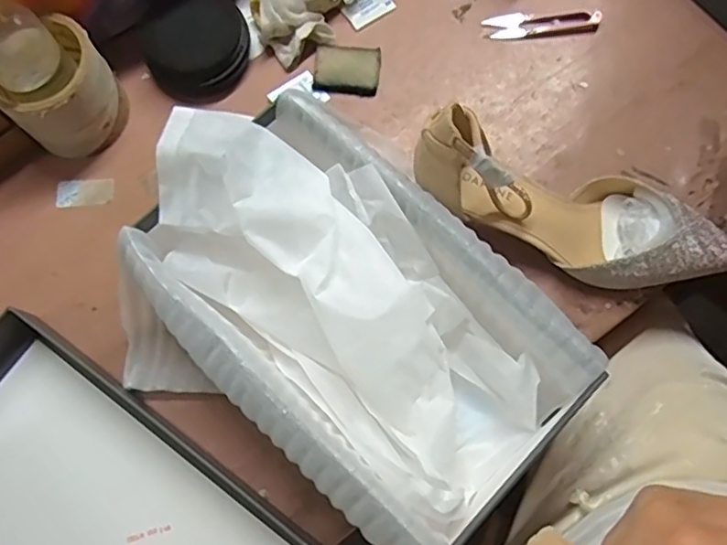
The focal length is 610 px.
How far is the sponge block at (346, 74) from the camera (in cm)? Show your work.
Edges: (313, 70), (380, 70)
Actual size ≈ 6.0 cm
Size in the image = 380 − 313 = 67 px
Depth = focal length × actual size ÷ size in the image = 610 × 6.0 ÷ 67 = 54.6 cm
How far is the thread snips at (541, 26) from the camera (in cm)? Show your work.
Edges: (484, 27), (602, 13)
Actual size ≈ 10.8 cm
Size in the image = √((602 − 484)² + (27 − 13)²) = 119 px
Depth = focal length × actual size ÷ size in the image = 610 × 10.8 ÷ 119 = 55.4 cm
